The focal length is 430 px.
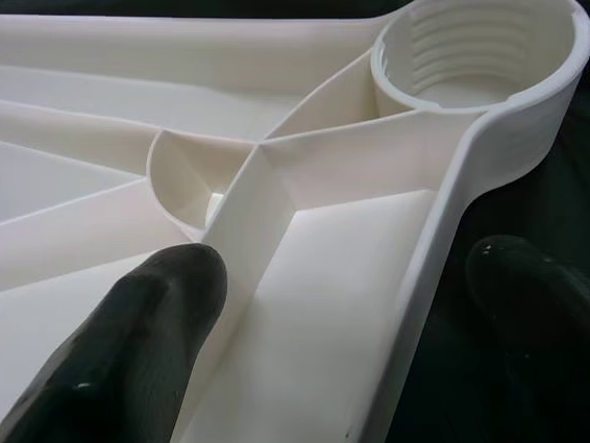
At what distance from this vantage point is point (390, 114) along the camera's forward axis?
5.09 inches

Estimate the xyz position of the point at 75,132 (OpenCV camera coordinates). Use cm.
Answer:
(-10.2, -4.1, 20.0)

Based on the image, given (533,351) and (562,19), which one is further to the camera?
(562,19)

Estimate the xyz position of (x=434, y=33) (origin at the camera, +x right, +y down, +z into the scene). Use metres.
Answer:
(0.046, -0.062, 0.139)

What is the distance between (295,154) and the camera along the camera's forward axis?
5.35 inches

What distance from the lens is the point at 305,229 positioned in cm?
14.9

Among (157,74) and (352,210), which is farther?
(157,74)

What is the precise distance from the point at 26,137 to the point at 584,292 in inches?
9.47

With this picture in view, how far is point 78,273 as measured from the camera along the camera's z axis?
17.6cm

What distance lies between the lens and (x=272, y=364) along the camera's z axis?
124 millimetres

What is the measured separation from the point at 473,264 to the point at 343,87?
3.40 inches

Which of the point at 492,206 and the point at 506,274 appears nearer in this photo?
the point at 506,274

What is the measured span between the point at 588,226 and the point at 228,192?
10.6 cm

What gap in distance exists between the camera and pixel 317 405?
4.43 inches

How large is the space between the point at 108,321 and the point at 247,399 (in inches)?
2.62

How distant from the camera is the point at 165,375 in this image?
2.80 inches

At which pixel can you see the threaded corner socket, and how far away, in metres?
(472, 45), 0.140 metres

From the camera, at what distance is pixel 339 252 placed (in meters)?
0.140
